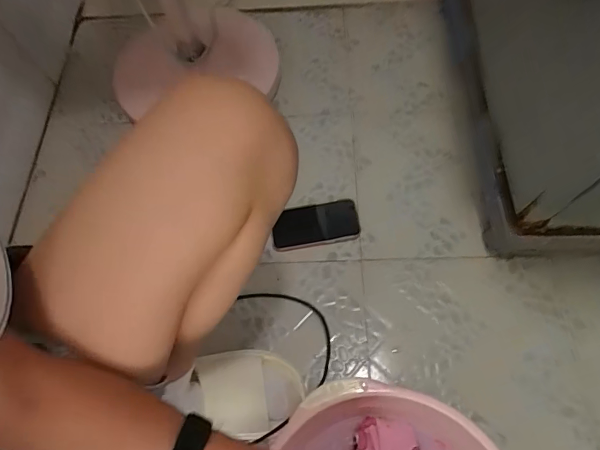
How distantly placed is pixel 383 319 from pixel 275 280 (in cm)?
18.1

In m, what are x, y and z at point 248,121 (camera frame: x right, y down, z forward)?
(-0.034, -0.069, 0.272)

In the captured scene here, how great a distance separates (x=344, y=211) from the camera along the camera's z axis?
0.68m

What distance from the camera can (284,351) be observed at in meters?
0.61

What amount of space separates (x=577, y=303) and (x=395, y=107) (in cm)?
45.1

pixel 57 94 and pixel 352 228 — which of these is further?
pixel 57 94

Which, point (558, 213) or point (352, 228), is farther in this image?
point (352, 228)

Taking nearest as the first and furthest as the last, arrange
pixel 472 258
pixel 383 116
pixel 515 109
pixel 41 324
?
1. pixel 41 324
2. pixel 515 109
3. pixel 472 258
4. pixel 383 116

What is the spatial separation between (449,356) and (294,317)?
9.40 inches

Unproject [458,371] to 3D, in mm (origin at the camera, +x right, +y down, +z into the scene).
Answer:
(232, 214, 582)

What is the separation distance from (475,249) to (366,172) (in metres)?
0.22

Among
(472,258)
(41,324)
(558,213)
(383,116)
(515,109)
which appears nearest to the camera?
(41,324)

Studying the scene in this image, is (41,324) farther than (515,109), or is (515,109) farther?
(515,109)

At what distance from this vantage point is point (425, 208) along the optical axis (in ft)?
2.23

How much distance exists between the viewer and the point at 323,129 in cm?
75.6

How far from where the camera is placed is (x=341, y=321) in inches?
24.59

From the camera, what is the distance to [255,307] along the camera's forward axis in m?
0.64

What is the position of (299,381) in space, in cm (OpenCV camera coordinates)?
(0.0, 22.0, 57.2)

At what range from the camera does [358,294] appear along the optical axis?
0.64 metres

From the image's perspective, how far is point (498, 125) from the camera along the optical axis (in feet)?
2.04

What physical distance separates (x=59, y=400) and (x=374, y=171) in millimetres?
558

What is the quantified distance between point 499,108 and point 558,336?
0.36 metres

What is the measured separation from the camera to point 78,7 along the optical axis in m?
0.83
